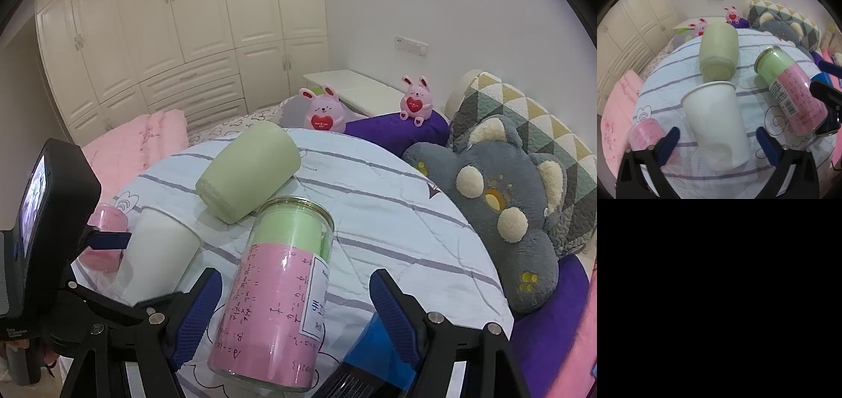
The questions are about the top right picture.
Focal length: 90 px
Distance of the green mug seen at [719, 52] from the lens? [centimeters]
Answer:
12.3
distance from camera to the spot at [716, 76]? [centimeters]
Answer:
15.5
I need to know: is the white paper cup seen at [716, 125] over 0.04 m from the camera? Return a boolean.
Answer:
true
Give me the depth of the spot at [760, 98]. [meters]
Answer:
0.145
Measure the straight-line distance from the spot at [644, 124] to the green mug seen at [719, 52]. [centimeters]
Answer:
15.1
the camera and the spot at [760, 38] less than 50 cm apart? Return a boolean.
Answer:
true
